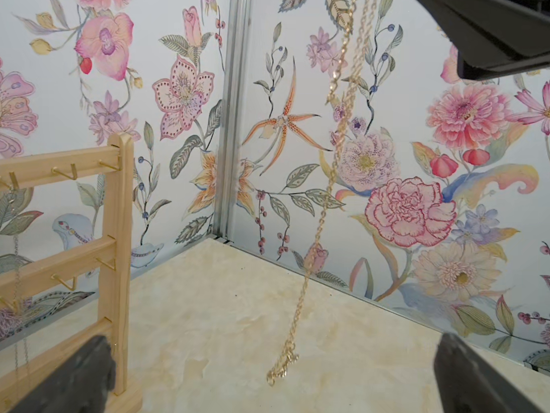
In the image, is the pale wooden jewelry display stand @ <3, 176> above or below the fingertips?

Above.

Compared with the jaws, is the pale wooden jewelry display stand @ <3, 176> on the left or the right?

Left.

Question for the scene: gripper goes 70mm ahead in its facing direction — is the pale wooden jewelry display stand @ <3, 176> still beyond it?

yes

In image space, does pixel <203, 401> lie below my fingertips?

Yes.

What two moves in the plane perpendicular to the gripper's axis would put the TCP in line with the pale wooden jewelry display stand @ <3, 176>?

202mm left and 33mm down.

